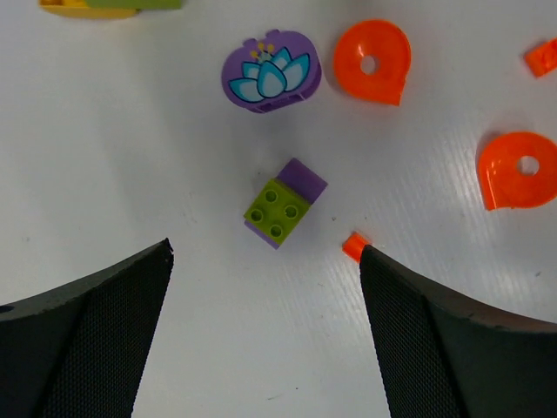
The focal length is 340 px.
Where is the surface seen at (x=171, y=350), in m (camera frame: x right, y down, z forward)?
(-0.093, 0.121, 0.295)

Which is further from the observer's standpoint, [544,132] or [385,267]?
[544,132]

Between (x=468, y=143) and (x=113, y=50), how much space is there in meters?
0.26

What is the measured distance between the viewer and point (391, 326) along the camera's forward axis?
10.9 cm

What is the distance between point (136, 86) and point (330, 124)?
149 mm

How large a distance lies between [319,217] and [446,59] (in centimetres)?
13.0

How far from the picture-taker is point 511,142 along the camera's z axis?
20.5 centimetres

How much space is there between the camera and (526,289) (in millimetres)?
229

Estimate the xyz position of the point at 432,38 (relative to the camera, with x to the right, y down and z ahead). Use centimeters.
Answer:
(9.7, -10.8, 21.2)

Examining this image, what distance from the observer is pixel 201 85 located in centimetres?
24.6

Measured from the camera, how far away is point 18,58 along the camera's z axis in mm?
271

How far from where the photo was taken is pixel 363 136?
23.1 centimetres

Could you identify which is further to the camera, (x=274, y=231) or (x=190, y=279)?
(x=190, y=279)

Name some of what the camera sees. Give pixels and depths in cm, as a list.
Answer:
- flat orange disc [373, 61]: 21.2 cm
- small square lime-green-on-purple brick [285, 203]: 22.5 cm
- tiny orange chip [354, 246]: 24.4 cm

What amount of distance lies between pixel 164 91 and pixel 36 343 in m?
0.22

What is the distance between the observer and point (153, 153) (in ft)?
0.86

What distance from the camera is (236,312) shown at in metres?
0.28
